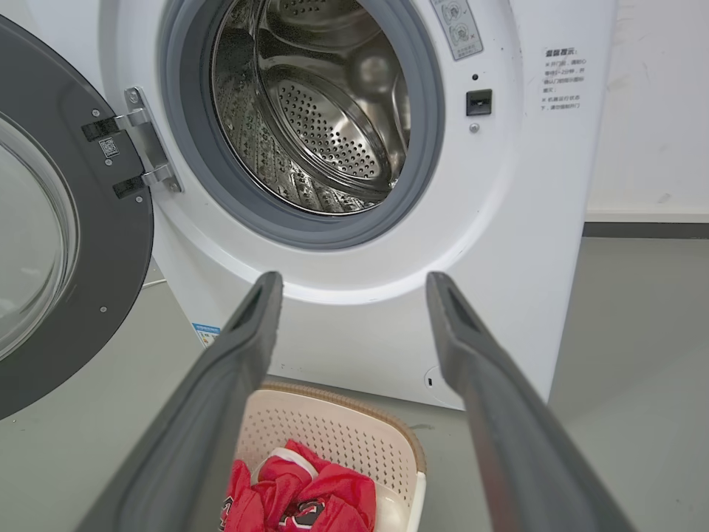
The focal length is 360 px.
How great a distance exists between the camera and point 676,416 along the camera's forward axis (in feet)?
1.787

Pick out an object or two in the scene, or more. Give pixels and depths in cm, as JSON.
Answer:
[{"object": "steel drum", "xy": [321, 111], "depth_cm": 78.0}, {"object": "door", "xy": [114, 244], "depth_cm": 46.2}]

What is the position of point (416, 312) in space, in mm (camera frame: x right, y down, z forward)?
(82, 61, 487)

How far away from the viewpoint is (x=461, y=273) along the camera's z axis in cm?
42.7

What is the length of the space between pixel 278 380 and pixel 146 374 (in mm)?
340

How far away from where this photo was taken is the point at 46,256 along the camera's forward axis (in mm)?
409

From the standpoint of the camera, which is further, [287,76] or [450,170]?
[287,76]

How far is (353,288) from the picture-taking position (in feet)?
1.696

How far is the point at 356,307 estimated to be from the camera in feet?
1.697

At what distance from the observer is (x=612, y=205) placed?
0.893 meters

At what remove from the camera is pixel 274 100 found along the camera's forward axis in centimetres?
80.1

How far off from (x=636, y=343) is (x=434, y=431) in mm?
415

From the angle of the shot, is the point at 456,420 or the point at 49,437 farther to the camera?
the point at 49,437

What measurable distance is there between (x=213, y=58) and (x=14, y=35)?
0.202 metres

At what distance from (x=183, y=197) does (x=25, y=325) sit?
24.8 cm

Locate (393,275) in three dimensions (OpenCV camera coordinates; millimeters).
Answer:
(50, 12, 481)

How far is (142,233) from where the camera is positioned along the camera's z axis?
0.489m

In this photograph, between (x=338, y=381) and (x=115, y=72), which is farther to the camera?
(x=338, y=381)
